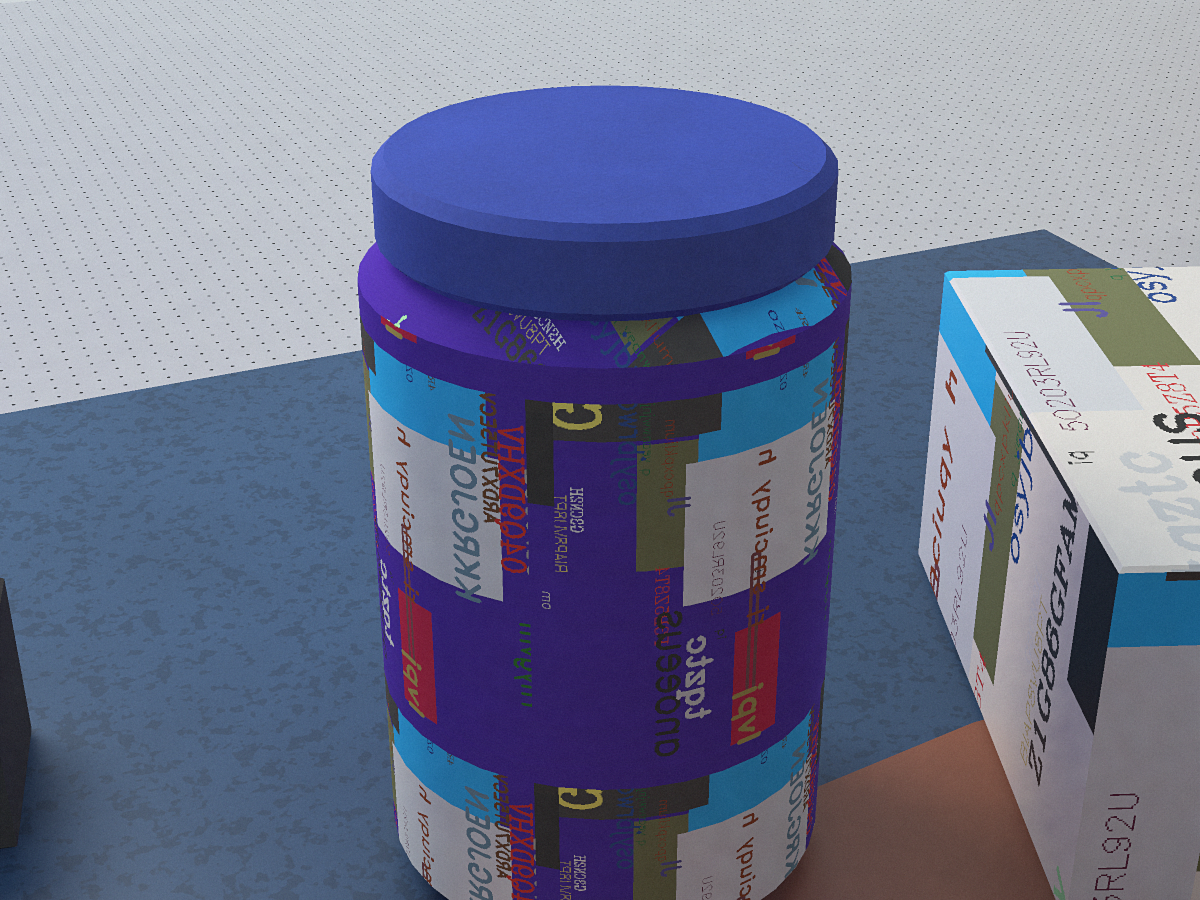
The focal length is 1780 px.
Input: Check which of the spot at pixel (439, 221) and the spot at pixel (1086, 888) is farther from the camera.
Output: The spot at pixel (1086, 888)
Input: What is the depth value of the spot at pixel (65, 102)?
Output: 358.4 centimeters
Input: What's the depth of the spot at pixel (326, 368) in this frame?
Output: 52.9 centimeters
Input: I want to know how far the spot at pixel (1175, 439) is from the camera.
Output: 32.3 centimeters
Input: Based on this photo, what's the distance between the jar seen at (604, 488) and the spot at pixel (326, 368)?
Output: 27.9 centimeters
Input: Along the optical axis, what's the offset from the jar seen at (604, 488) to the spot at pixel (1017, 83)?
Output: 343.1 centimeters
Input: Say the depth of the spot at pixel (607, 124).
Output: 29.2 centimeters
